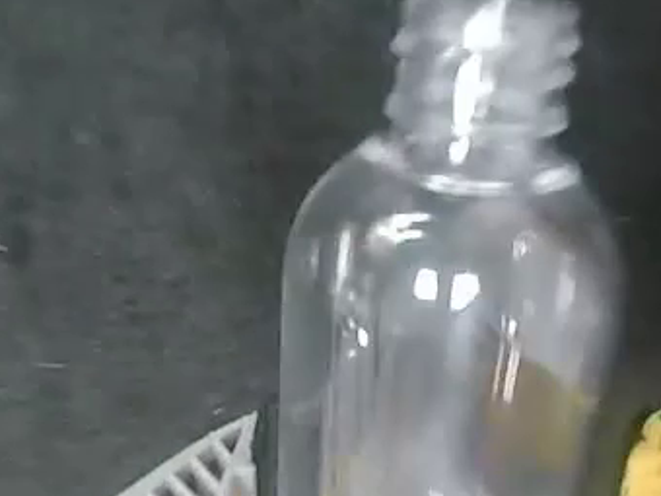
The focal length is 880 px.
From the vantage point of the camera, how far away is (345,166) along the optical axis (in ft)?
0.413

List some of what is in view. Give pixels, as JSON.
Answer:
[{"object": "clear uncapped bottle", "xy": [446, 290]}]

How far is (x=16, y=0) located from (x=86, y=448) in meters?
0.072

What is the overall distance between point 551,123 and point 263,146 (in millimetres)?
40

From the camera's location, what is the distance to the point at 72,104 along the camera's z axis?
0.416 feet

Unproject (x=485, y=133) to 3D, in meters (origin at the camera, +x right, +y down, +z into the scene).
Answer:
(0.020, -0.015, 0.118)

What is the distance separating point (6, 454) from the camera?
14.9 cm

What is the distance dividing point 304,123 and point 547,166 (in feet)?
0.114

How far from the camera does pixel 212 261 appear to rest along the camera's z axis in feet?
0.445

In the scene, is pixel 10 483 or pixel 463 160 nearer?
pixel 463 160

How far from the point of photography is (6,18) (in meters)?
0.123

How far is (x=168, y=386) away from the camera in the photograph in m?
0.145

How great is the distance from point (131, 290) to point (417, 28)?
0.191 ft

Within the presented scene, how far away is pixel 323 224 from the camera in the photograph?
12.5cm

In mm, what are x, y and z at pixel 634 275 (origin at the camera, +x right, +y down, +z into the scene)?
(48, 4, 137)

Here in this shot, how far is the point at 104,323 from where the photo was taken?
0.140m
